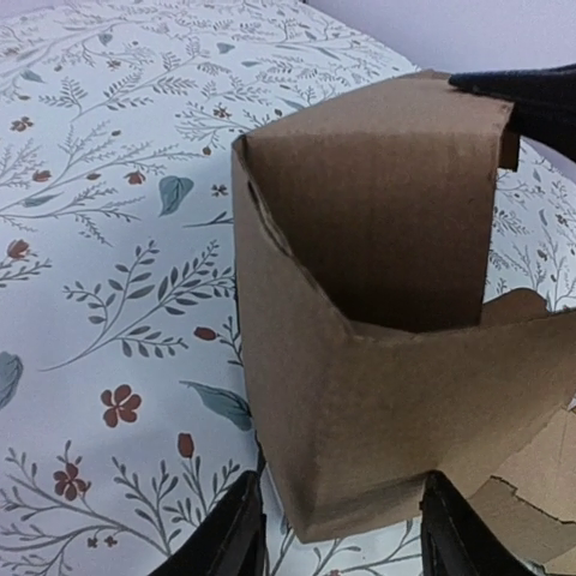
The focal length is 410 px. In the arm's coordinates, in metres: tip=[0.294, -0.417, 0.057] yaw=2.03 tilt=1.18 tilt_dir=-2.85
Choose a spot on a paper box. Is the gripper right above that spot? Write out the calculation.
Paper box: pixel (365, 191)
Where the gripper would land: (343, 493)
Gap right in the picture ≈ -0.016 m (measured parallel to the ground, though from here the point appears right of the landing spot)
Gap up in the picture ≈ 0.047 m
Picture right, in the arm's axes = (cos(yaw), sin(yaw)) = (cos(2.03), sin(2.03)) = (-0.443, 0.896)
Picture up, in the arm's axes = (-sin(yaw), cos(yaw)) = (-0.896, -0.443)
Move = gap right × picture right + gap up × picture up = -0.016 × (-0.443, 0.896) + 0.047 × (-0.896, -0.443) = (-0.035, -0.035) m
New position = tip + move = (0.294, -0.417) + (-0.035, -0.035) = (0.259, -0.452) m
Length of the move = √((-0.035)² + (-0.035)²) = 0.049 m
Lined up (within 0.02 m)? 0.049 ≥ 0.02, so no
